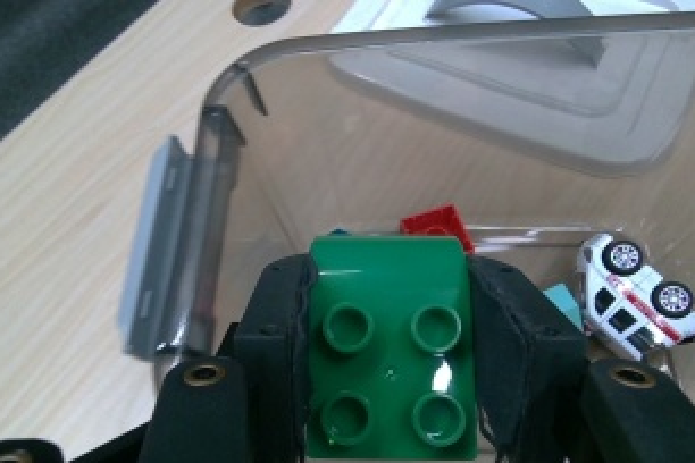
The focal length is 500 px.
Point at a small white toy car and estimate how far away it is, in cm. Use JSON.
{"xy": [641, 316], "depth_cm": 22.7}
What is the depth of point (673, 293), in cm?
22.3
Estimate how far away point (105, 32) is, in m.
1.361
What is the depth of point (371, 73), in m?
0.204
